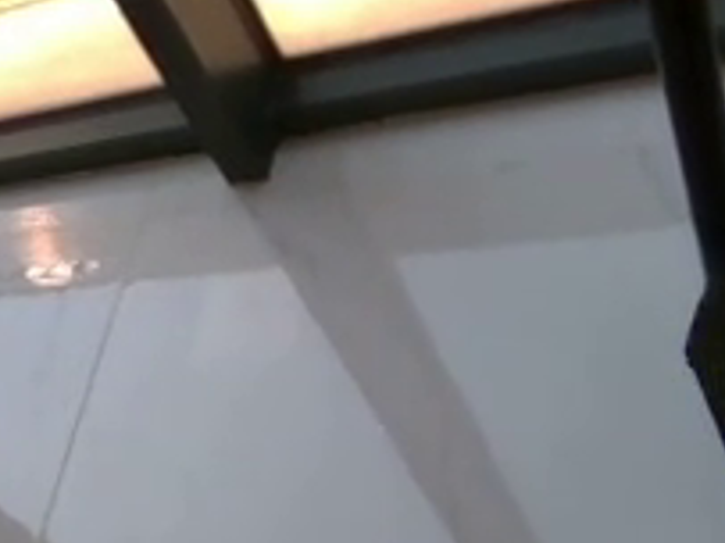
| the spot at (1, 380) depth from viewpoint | 124.0 cm |
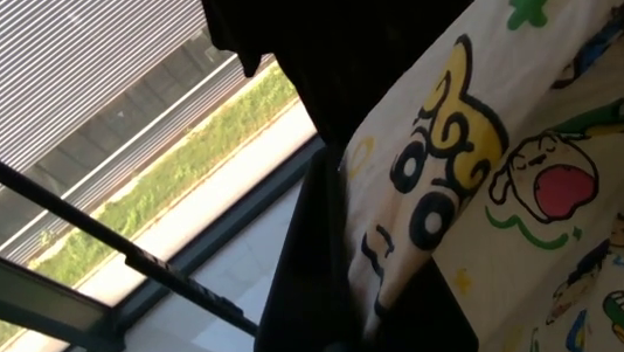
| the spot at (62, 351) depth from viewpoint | 121.3 cm |
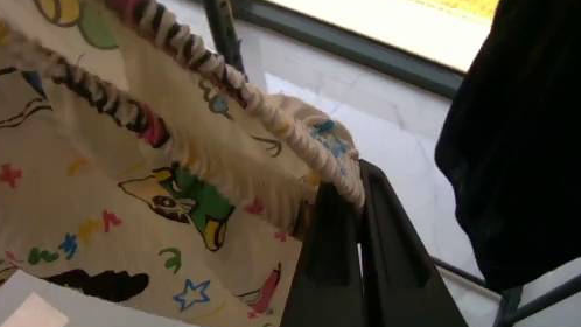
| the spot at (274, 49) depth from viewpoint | 124.3 cm |
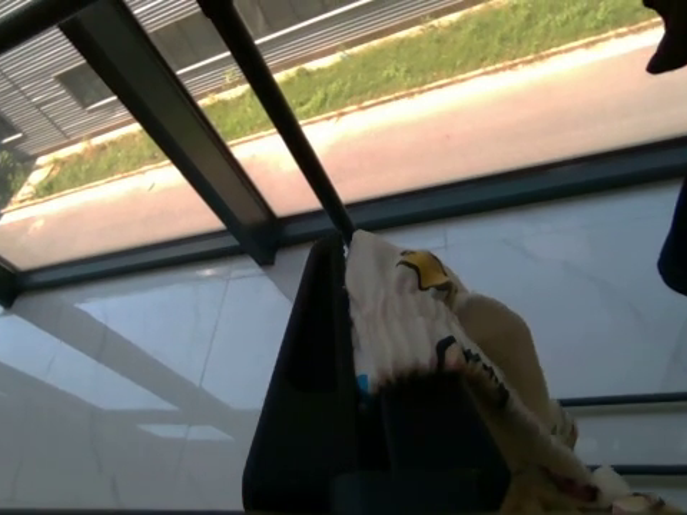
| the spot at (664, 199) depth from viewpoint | 108.2 cm |
